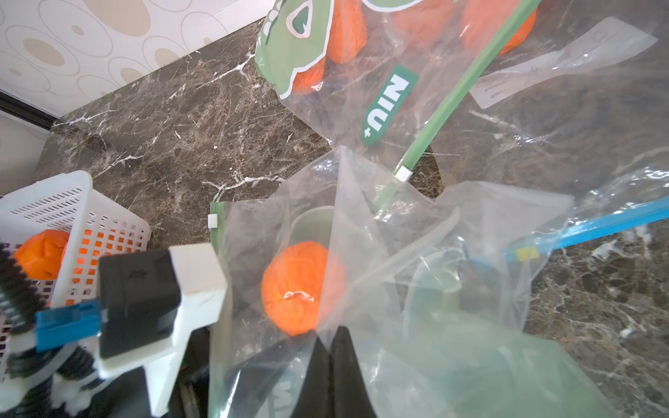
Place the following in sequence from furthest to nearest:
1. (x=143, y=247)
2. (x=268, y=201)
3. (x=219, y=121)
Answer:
(x=219, y=121) → (x=143, y=247) → (x=268, y=201)

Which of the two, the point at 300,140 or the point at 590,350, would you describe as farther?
the point at 300,140

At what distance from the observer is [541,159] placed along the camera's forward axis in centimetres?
21.9

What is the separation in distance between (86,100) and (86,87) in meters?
0.052

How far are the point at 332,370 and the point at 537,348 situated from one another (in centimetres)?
20.6

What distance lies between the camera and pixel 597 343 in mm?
175

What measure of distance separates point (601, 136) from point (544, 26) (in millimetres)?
133

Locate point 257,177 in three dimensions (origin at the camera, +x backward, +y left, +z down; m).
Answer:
(-0.331, 0.108, -0.039)

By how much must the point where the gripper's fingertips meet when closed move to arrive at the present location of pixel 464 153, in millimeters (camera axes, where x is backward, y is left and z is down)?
(-149, -136, -104)

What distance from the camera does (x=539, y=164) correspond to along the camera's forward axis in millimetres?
219

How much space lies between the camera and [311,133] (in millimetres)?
320

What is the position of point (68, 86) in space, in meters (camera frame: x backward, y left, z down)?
(-0.572, 0.651, -0.277)

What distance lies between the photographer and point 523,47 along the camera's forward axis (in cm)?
25.5

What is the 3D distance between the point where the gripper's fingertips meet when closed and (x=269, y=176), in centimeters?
26.2

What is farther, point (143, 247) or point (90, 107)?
point (90, 107)

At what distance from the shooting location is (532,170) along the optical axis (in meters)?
0.219

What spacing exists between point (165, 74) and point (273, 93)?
30.7cm

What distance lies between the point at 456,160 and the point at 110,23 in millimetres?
684

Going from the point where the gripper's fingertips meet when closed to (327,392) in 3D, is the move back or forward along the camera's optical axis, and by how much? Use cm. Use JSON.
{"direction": "back", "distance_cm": 3.0}

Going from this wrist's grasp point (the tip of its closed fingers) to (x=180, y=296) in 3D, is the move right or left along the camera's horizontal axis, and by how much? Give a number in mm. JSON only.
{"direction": "left", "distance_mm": 63}

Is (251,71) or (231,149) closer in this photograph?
(231,149)

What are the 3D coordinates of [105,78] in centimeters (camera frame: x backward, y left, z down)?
(-56.1, 55.0, -29.0)

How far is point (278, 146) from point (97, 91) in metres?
0.609

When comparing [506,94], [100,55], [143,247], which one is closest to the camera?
[506,94]

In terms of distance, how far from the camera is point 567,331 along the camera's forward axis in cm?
18.3

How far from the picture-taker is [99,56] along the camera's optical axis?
1.697 feet

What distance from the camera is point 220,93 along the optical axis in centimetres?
41.4
